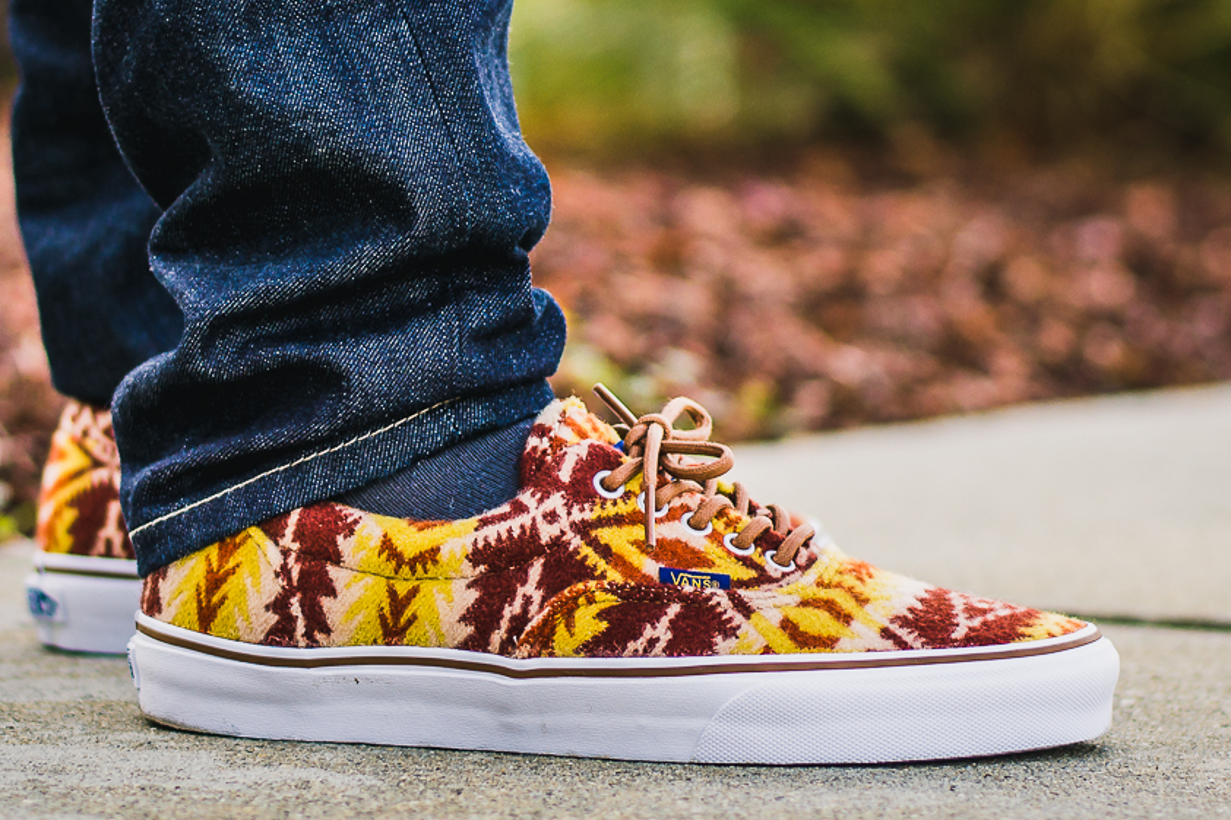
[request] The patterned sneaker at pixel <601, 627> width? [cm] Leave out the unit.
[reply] 10.5
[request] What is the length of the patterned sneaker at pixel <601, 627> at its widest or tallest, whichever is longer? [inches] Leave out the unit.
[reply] 11.3
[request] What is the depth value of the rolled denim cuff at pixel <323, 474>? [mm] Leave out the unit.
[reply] 634
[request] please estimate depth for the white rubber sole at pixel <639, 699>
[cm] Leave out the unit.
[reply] 61.0
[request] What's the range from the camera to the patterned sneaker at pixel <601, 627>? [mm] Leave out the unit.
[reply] 615
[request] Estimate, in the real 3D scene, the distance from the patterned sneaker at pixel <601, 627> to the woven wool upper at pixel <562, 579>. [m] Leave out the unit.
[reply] 0.019
